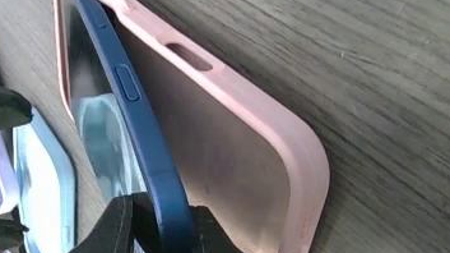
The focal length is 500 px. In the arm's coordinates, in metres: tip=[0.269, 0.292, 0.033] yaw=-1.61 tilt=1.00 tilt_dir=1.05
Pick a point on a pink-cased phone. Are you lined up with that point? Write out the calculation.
Pink-cased phone: pixel (250, 161)
Going straight down, the gripper lands at: (235, 188)
Gap right in the image: about 0.022 m
Gap up in the image: about 0.025 m
Image right, in the arm's axes = (cos(yaw), sin(yaw)) = (cos(-1.61), sin(-1.61)) = (-0.039, -0.999)
Image up, in the arm's axes = (-sin(yaw), cos(yaw)) = (0.999, -0.039)
Move = gap right * image right + gap up * image up = 0.022 * (-0.039, -0.999) + 0.025 * (0.999, -0.039) = (0.024, -0.023) m
Goal = tip + move = (0.269, 0.292) + (0.024, -0.023) = (0.293, 0.269) m
Length of the move = sqrt(0.024^2 + (-0.023)^2) = 0.033 m
Lined up (within 0.02 m)? 0.033 >= 0.02, so no
